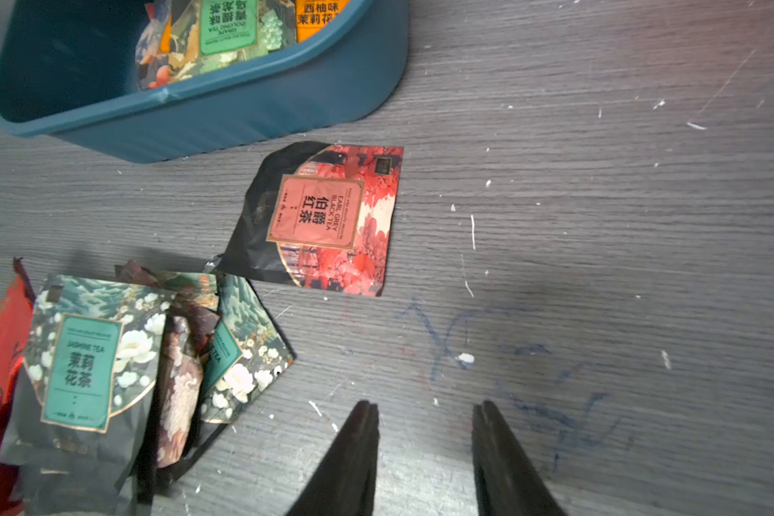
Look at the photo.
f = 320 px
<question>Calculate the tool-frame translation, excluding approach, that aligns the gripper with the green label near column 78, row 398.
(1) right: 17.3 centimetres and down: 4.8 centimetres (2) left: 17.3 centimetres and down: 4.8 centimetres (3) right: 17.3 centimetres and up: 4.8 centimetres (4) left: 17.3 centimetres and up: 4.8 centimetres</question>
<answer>2</answer>
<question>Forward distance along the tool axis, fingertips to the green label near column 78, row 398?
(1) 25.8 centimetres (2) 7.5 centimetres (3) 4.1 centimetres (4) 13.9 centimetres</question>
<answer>3</answer>
